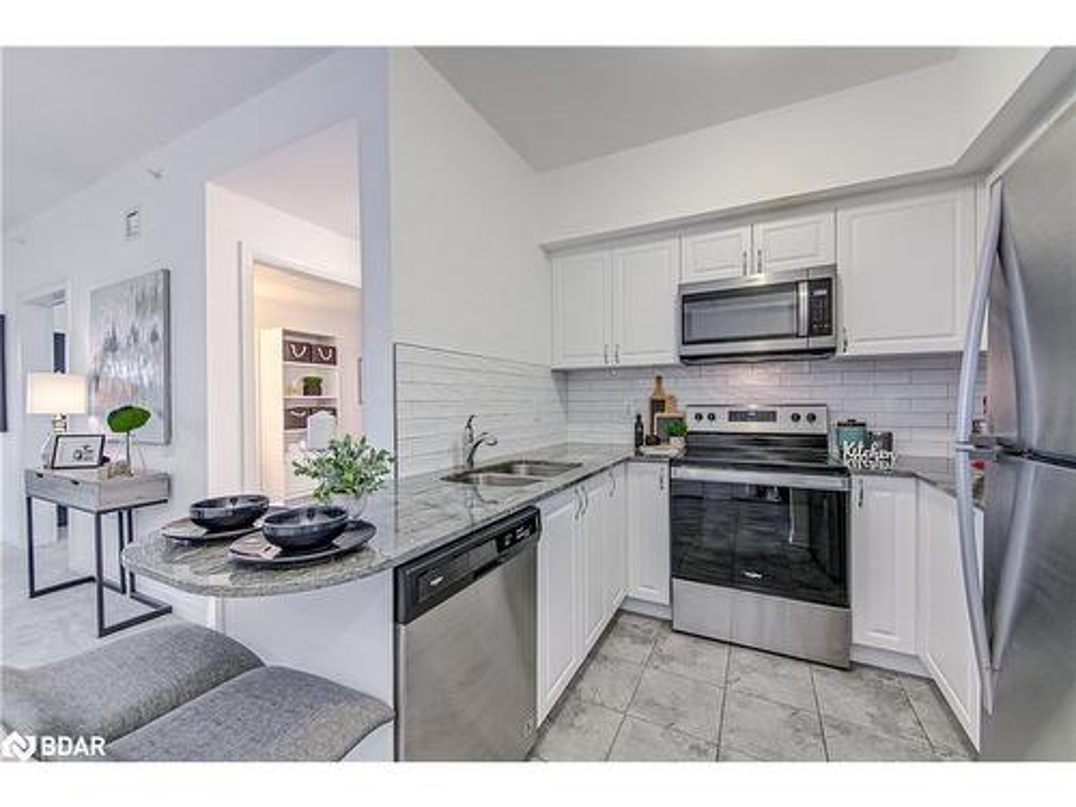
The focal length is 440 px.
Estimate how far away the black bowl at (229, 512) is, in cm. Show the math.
Edge pixels: (188, 516), (269, 507)
True size ~ 19.6 cm
Size in the image = sqrt((269 - 188)**2 + (516 - 507)**2) = 81 px
Depth = focal length * true size / size in the image = 440 * 19.6 / 81 = 106.5 cm
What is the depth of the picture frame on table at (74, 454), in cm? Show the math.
Edge pixels: (51, 452), (104, 452)
True size ~ 32.2 cm
Size in the image = 104 - 51 = 53 px
Depth = focal length * true size / size in the image = 440 * 32.2 / 53 = 267.3 cm
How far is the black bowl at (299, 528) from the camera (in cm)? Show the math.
Edge pixels: (260, 528), (349, 521)
True size ~ 18.2 cm
Size in the image = sqrt((349 - 260)**2 + (528 - 521)**2) = 89 px
Depth = focal length * true size / size in the image = 440 * 18.2 / 89 = 90.0 cm
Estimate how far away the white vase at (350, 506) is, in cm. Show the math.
Edge pixels: (331, 502), (367, 502)
True size ~ 9.5 cm
Size in the image = 367 - 331 = 36 px
Depth = focal length * true size / size in the image = 440 * 9.5 / 36 = 116.1 cm
